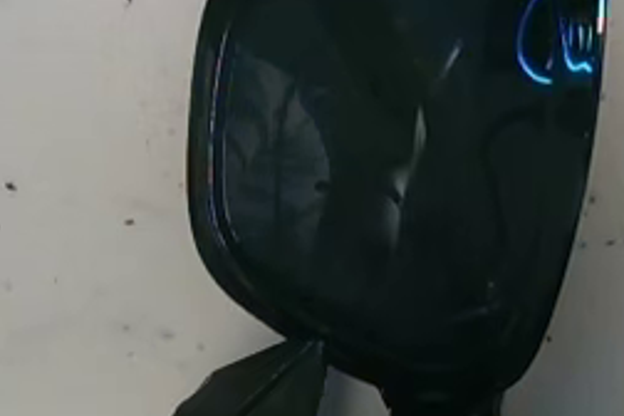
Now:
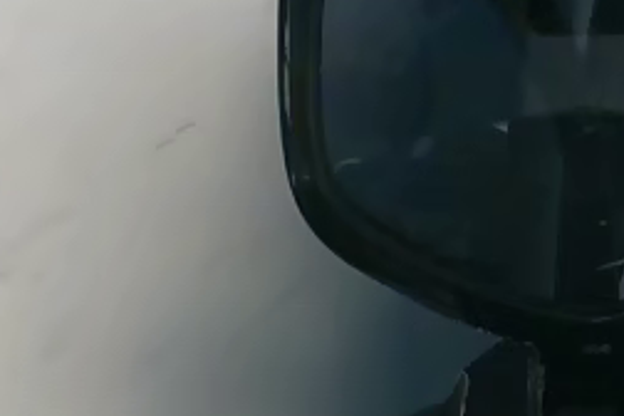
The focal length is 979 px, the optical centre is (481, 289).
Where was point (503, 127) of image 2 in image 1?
moved
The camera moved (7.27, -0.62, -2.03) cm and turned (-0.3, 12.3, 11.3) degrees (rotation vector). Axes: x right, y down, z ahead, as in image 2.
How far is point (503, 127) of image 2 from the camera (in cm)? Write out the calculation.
Same point in image 1: it moved, so can't triangulate
Depth: about 11.1 cm
